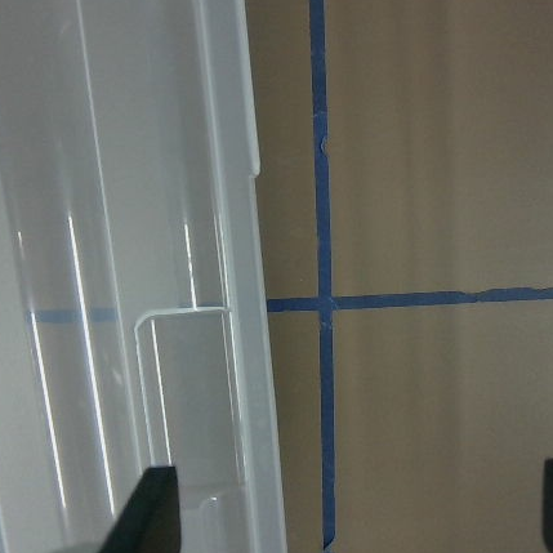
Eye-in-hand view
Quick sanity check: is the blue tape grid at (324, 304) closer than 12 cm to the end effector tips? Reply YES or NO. NO
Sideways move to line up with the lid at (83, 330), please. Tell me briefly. 17.7 cm to the left, more or less.
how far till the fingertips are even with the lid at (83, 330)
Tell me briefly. 26.4 cm.
